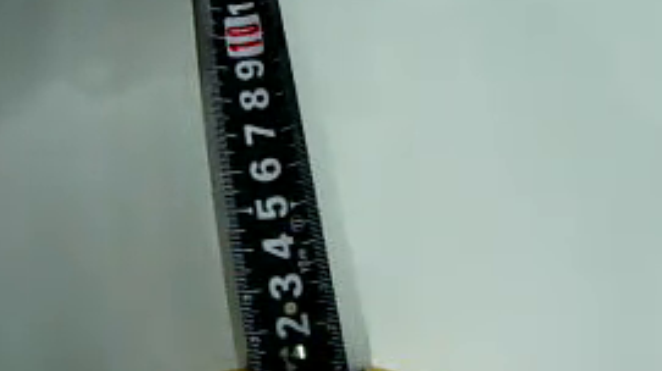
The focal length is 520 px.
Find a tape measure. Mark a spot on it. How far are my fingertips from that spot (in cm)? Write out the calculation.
Where the fingertips would meet: pixel (324, 352), depth ≈ 12.5 cm
Tape measure: pixel (267, 208), depth ≈ 12.3 cm
Ahead = object depth - fingertip depth = 12.3 - 12.5 = -0.2 cm
Right of the fingertips ≈ -1.4 cm
Down from the fingertips ≈ -4.0 cm
Total distance = √(ahead² + right² + down²) = √((-0.2)² + (-1.4)² + (-4.0)²) = 4.2 cm
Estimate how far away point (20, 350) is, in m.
0.13
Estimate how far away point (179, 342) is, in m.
0.13
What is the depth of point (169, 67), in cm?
15.9
